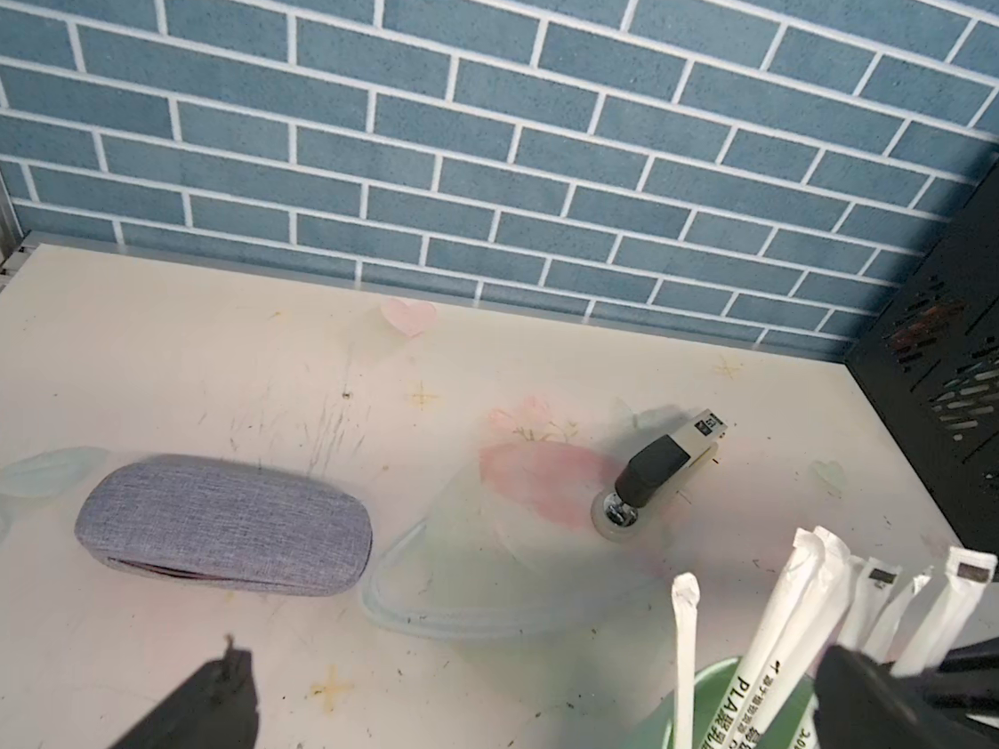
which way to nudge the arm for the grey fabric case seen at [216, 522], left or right To reach the grey fabric case seen at [216, 522], the hand has to go left.
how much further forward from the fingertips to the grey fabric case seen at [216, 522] Looking down the gripper's axis, the fingertips are behind the grey fabric case seen at [216, 522] by 7.9 in.
